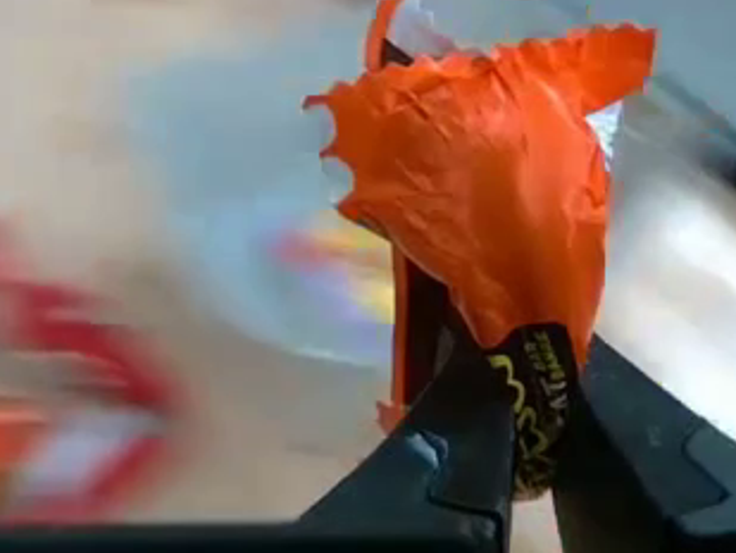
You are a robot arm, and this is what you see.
Q1. Which sits in front relative to the camera, pixel [515, 60] or pixel [730, 299]?
A1. Pixel [515, 60].

Q2. What depth would a depth sensor at the camera report for pixel [701, 46]? Use cm.
A2. Around 195.4 centimeters.

Q3. If I'm looking through this camera, how far away is the orange candy packet at [484, 168]? Use cm.
A3. Around 8.7 centimeters.

Q4. Pixel [182, 487] from pixel [513, 551], distance? Use cm.
A4. Around 11.5 centimeters.

Q5. In this picture, how far from the camera is pixel [329, 377]? Use cm.
A5. Around 30.1 centimeters.

